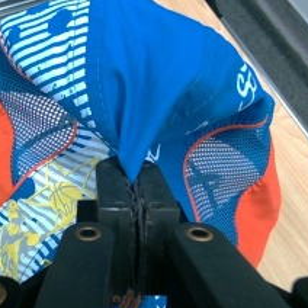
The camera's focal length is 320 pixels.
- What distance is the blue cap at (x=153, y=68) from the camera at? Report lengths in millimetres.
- approx. 101 mm
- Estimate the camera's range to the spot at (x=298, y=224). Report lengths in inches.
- approx. 17.7 in
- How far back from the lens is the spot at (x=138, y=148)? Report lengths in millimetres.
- approx. 97 mm
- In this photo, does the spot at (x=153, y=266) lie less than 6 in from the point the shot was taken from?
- yep
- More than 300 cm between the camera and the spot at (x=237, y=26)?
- nope
